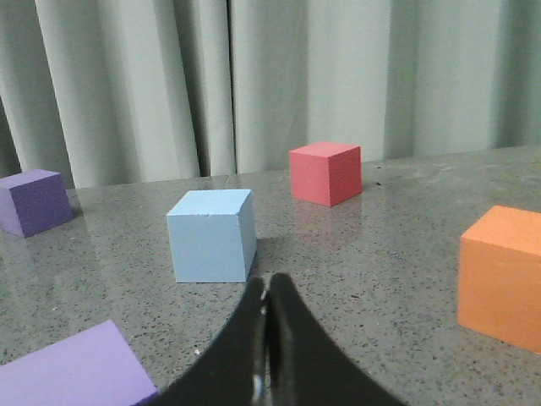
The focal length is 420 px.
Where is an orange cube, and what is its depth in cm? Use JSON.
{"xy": [500, 247], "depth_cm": 23.1}
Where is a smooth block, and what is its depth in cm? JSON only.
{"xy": [211, 227], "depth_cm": 32.6}
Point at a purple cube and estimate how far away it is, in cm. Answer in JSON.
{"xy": [35, 203], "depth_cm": 47.6}
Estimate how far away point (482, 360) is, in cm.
23.5
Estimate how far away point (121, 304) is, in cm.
32.6
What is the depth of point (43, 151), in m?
0.66
